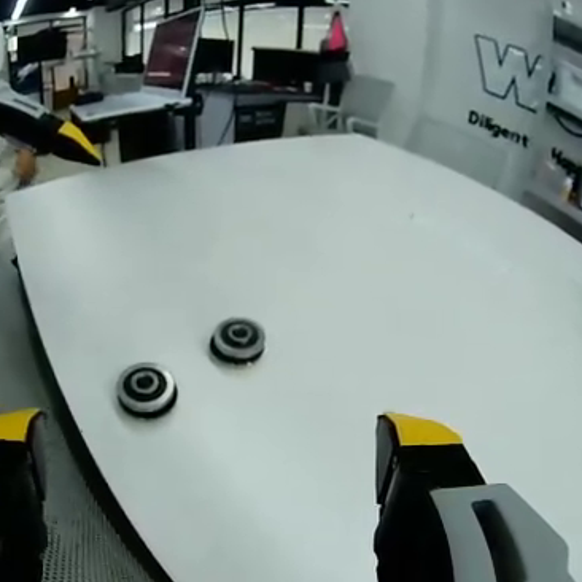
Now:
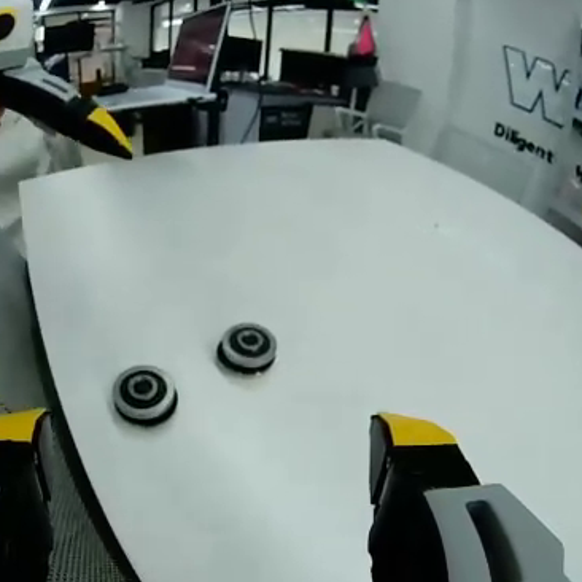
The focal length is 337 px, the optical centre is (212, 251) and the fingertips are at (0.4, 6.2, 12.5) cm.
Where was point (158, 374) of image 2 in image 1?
[158, 370]
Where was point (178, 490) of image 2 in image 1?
[185, 476]
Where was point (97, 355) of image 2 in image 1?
[94, 355]
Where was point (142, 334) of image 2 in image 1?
[132, 335]
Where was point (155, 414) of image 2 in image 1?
[157, 406]
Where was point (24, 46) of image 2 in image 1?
out of view
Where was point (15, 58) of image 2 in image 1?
out of view
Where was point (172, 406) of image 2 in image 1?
[172, 398]
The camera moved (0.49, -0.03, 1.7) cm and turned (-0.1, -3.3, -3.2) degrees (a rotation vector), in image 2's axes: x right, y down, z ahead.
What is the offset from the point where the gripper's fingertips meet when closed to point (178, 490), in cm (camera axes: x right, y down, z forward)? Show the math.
Match in image 1: (185, 476)
Lens distortion: too large to triangulate
Estimated depth ~ 16.3 cm
Right of the camera ~ -2.0 cm
Down from the camera ~ 14.2 cm
From the fingertips = (right, down, depth) - fingertips = (-2.0, 14.2, 16.3) - (0.4, 6.2, 12.5) = (-2.4, 8.0, 3.8) cm
Would the fingertips close on that exact spot? no
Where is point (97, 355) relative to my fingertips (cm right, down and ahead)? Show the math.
Match in image 1: (94, 355)
Lens distortion: too large to triangulate
Estimated depth ~ 24.6 cm
Right of the camera ~ -9.0 cm
Down from the camera ~ 8.2 cm
From the fingertips = (right, down, depth) - fingertips = (-9.0, 8.2, 24.6) - (0.4, 6.2, 12.5) = (-9.4, 2.0, 12.1) cm
Would the fingertips close on that exact spot? no
